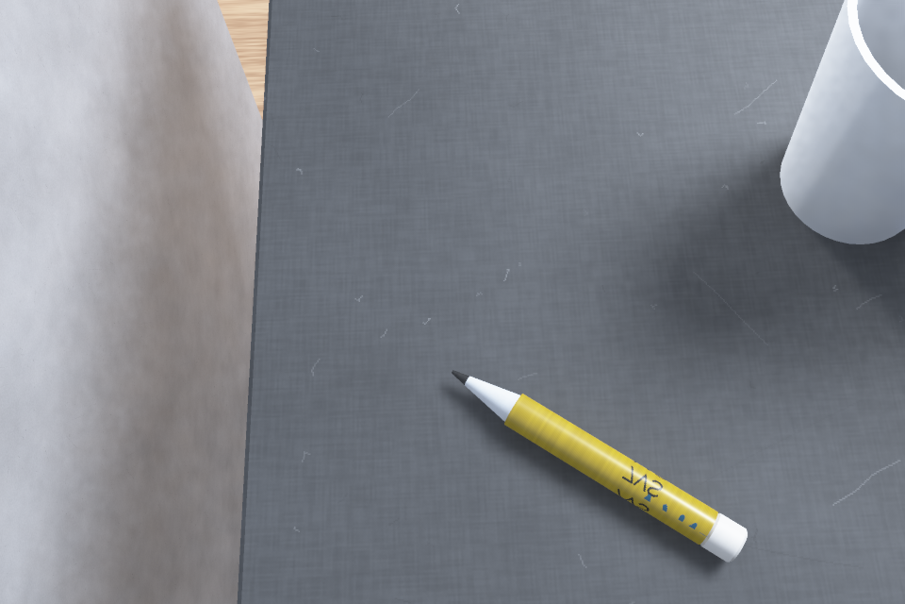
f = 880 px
Q: is the marker located at (613, 469) thinner than 2.3 cm across
A: yes
Q: How long is it, the marker located at (613, 469) (centimetres)? Roughly is fine.
A: 12 cm
Q: Camera distance of the marker located at (613, 469) (centimetres)? Roughly is fine.
A: 31 cm
